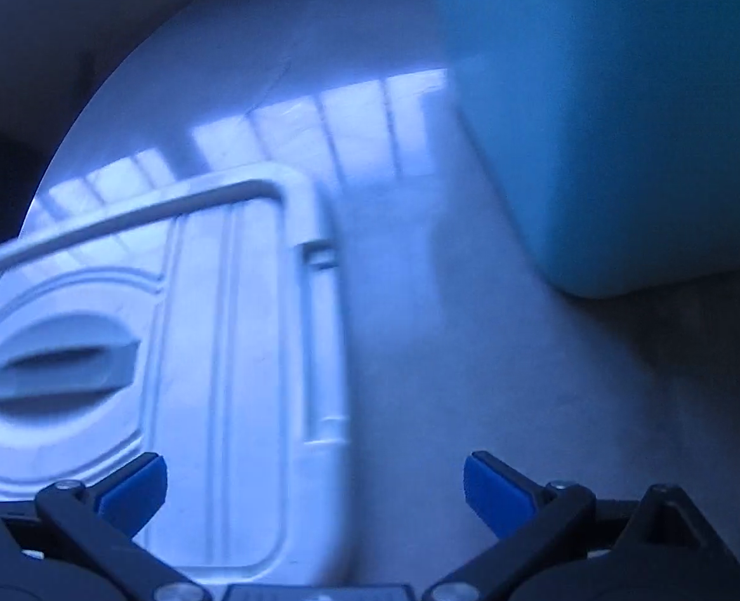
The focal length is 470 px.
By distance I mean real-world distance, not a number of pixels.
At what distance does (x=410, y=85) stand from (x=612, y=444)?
0.276 meters

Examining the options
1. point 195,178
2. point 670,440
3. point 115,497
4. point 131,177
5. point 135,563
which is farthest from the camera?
point 131,177

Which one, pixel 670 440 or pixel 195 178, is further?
pixel 195 178

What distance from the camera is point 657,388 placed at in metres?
0.192

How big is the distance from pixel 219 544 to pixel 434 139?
0.861ft

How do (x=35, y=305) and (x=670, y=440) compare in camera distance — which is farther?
(x=35, y=305)

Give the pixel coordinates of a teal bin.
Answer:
(640, 109)

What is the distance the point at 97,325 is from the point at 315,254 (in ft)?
0.443

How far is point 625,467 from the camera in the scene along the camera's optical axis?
0.177 m

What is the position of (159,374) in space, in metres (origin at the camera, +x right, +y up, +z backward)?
(-0.106, -0.036, -0.219)

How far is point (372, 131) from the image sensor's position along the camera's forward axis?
0.306 metres

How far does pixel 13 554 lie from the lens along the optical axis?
1.88 inches

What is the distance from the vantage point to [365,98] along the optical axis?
32.7 cm

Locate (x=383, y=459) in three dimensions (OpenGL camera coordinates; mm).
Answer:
(6, -68, -196)

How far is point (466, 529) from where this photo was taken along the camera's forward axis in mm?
175

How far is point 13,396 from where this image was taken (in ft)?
0.739

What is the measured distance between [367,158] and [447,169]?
51 millimetres

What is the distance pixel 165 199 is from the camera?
273 mm
